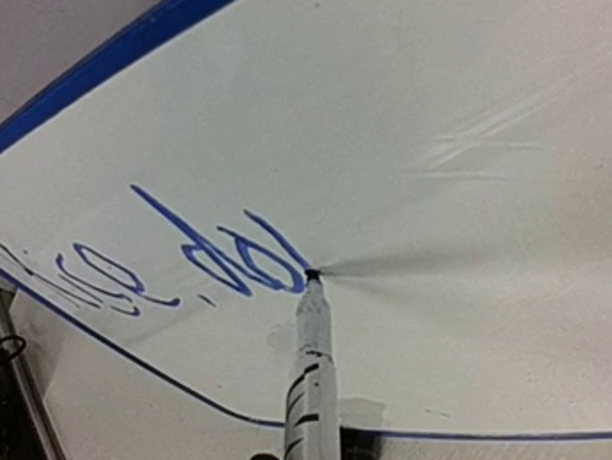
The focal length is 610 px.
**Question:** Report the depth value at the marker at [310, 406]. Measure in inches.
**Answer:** 4.4 in

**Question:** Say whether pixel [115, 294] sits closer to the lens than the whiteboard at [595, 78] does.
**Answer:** no

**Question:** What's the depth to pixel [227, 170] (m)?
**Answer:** 0.125 m

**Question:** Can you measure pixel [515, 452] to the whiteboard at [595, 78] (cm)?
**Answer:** 21.3 cm

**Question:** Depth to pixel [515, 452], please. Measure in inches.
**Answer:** 9.7 in

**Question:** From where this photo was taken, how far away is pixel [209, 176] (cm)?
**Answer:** 12.8 cm

